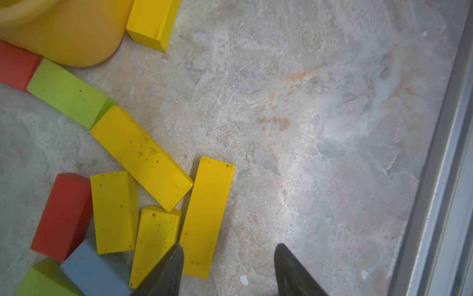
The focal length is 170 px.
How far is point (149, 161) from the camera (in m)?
0.13
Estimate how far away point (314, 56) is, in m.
0.15
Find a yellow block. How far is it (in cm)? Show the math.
Location: (124, 138)
Edges: (102, 116), (182, 197)
Size in the image = √((182 - 102)² + (197 - 116)²) = 114 px
Real size ≈ 8.4 cm
Depth = focal length × real size / size in the image = 170 × 8.4 / 114 = 12.5 cm
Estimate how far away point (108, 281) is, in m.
0.13
